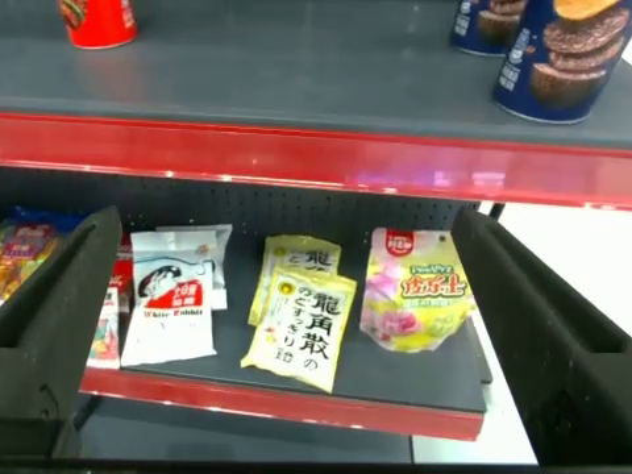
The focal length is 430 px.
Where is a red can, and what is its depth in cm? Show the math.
Position in the image: (99, 26)
Edges: (66, 24), (134, 24)
Apparent size = 134 - 66 = 68 px
Real size: about 6.2 cm
Depth = focal length * real size / apparent size = 430 * 6.2 / 68 = 39.2 cm
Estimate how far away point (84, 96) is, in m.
0.333
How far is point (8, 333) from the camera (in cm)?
8.1
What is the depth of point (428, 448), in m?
1.030
